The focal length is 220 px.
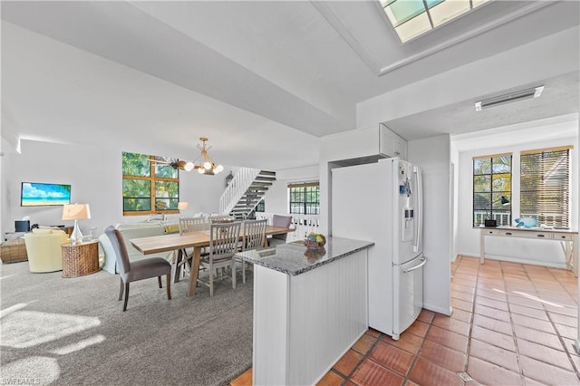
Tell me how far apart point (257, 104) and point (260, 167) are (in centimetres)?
539

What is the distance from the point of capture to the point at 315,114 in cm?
207

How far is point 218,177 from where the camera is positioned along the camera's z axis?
9.76 m

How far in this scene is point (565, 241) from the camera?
394 centimetres

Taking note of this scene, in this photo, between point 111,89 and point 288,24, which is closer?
point 288,24

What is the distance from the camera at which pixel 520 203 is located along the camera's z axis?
15.1ft

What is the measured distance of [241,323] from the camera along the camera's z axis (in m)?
2.37

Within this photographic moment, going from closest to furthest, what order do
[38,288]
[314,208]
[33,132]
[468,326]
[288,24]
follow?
[288,24]
[468,326]
[38,288]
[33,132]
[314,208]

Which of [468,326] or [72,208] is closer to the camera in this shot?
[468,326]

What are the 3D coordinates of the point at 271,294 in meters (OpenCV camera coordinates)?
(-0.13, 0.69, 1.51)

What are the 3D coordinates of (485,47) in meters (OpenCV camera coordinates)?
(1.35, -1.00, 1.53)

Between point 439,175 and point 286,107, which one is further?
point 439,175

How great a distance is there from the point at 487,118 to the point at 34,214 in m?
9.30

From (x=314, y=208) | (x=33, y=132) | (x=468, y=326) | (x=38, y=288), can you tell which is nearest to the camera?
(x=468, y=326)

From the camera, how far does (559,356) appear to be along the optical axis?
185cm

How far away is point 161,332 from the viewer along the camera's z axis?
2.20m

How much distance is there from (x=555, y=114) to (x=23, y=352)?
5.20 meters

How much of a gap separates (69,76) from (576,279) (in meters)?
7.29

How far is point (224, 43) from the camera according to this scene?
127 centimetres

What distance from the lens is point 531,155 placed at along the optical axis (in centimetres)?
450

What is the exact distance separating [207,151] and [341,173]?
350cm

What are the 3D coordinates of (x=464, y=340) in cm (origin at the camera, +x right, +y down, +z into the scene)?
(164, 139, 209)

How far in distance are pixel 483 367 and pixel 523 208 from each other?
447 cm
